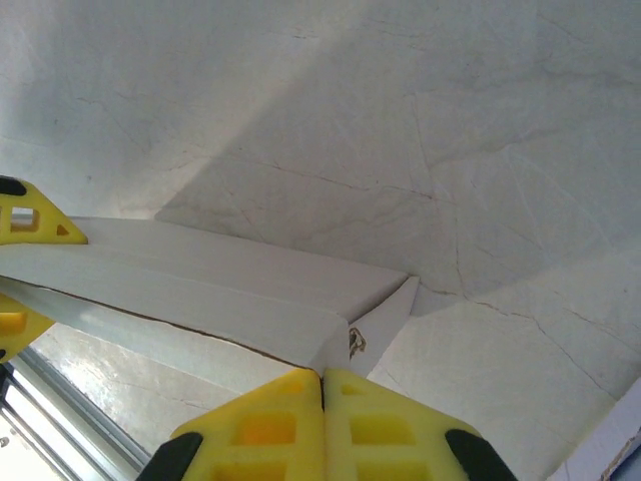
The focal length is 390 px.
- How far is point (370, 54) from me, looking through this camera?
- About 22.5 cm
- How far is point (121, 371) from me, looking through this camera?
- About 32.1 cm
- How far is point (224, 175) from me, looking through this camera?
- About 26.9 cm
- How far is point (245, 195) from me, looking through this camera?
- About 26.3 cm
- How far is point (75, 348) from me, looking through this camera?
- About 34.0 cm
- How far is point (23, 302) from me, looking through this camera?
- About 15.2 cm
